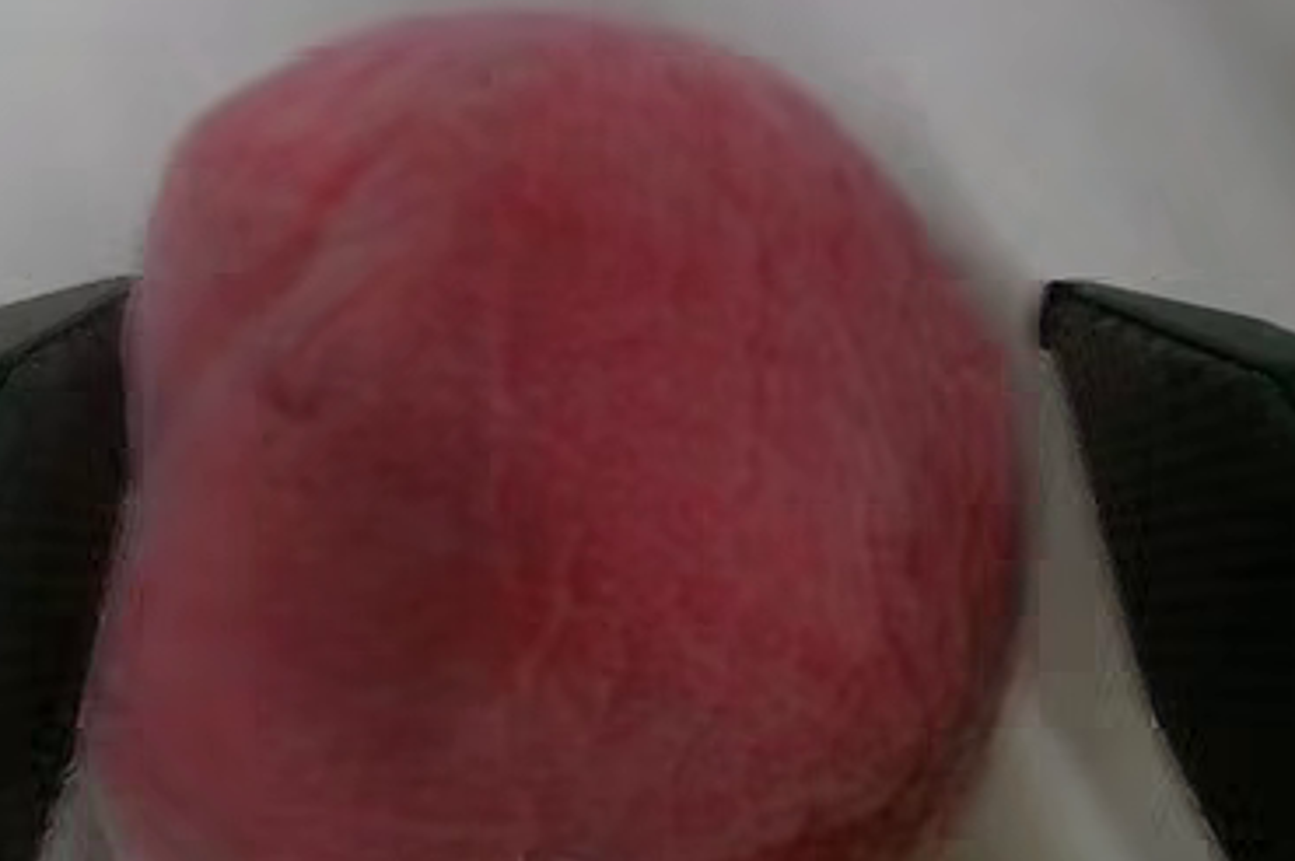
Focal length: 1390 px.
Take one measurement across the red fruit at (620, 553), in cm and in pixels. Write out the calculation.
Real size: about 5.3 cm
Opposite edges: (140, 502), (1013, 595)
Apparent size = sqrt((1013 - 140)^2 + (595 - 502)^2) = 878 px
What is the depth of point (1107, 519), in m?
0.084
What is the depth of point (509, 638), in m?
0.069
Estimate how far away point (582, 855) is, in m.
0.067
